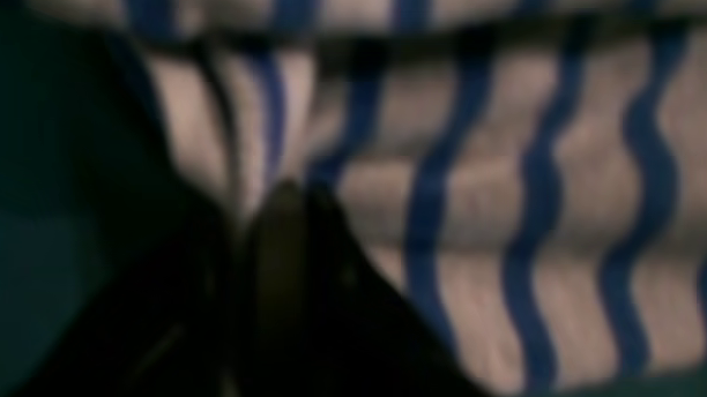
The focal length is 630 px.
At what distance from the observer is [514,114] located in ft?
0.391

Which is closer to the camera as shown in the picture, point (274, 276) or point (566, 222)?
point (274, 276)

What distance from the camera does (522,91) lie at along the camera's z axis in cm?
11.9

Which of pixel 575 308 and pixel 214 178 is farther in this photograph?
pixel 575 308

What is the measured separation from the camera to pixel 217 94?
0.098m

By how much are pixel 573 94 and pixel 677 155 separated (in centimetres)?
2.4

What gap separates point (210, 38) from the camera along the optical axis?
98 mm

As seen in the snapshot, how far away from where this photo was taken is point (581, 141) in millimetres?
123

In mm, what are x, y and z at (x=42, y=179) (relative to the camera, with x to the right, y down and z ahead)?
(-54, -4, 104)

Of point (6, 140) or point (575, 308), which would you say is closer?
point (6, 140)

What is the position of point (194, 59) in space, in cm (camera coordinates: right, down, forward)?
(-2.5, -2.1, 9.7)

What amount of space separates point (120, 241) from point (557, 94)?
82 mm

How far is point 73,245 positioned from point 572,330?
3.75 inches

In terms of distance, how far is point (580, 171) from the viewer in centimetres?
12.2

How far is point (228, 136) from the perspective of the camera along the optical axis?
0.320 ft

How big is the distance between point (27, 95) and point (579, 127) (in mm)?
97

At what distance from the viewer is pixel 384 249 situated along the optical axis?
0.117m

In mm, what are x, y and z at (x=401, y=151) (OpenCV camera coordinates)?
(8, -8, 115)

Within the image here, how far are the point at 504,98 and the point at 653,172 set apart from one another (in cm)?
3.2

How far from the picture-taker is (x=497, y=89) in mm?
117

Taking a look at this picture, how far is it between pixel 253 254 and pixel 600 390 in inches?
3.02
